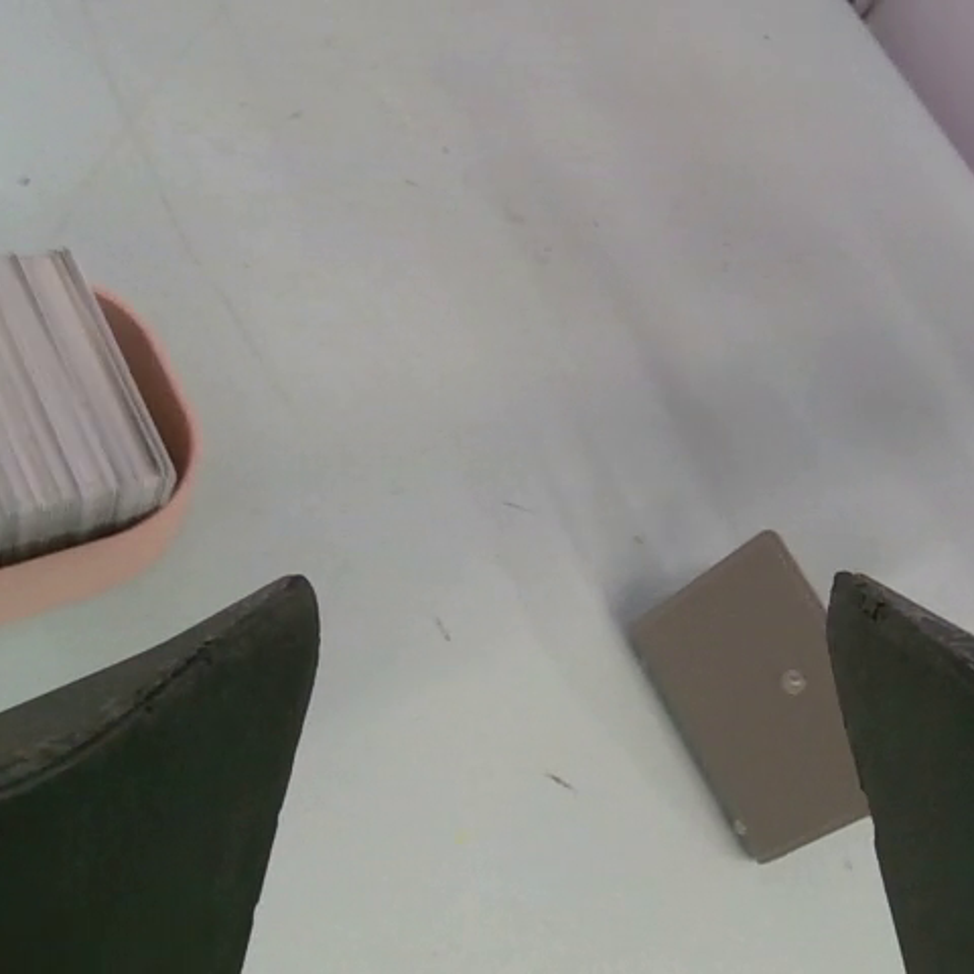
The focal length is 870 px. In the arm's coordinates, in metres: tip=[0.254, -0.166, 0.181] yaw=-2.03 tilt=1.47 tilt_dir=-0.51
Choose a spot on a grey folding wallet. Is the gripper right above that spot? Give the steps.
Grey folding wallet: pixel (729, 640)
Where the gripper would land: (337, 811)
Gap right in the picture ≈ 0.129 m
Gap up in the picture ≈ 0.066 m
Picture right, in the arm's axes = (cos(yaw), sin(yaw)) = (cos(-2.03), sin(-2.03)) = (-0.443, -0.896)
Picture up, in the arm's axes = (-sin(yaw), cos(yaw)) = (0.896, -0.443)
Move = gap right · picture right + gap up · picture up = 0.129 · (-0.443, -0.896) + 0.066 · (0.896, -0.443) = (0.002, -0.145) m
Target = tip + move = (0.254, -0.166) + (0.002, -0.145) = (0.256, -0.311) m
Length of the move = √(0.002² + (-0.145)²) = 0.145 m
Lined up (within 0.02 m)? 0.145 ≥ 0.02, so no
